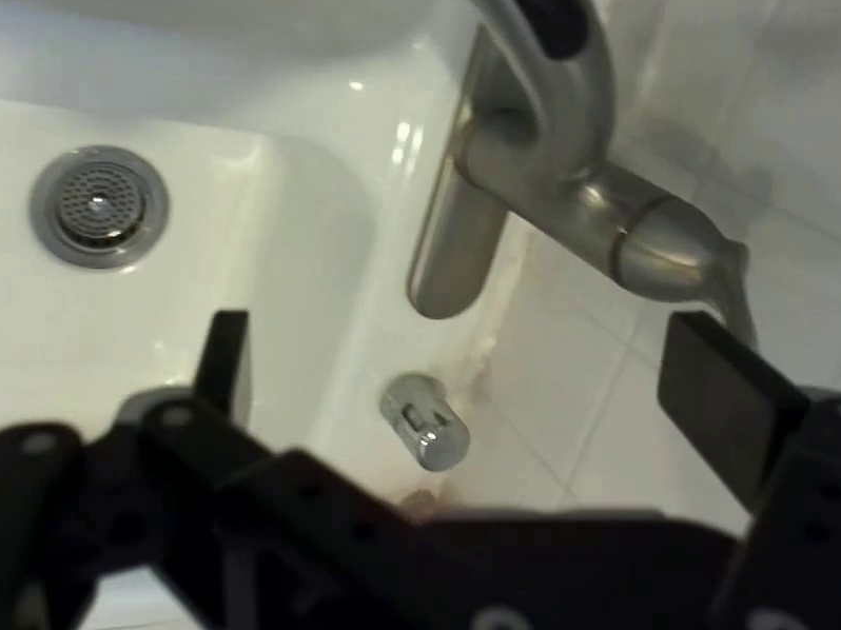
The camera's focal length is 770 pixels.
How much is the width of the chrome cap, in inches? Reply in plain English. Close to 1.7in.
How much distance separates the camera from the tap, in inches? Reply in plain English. The depth is 12.0in.
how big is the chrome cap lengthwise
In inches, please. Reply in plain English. About 3.0in, I think.
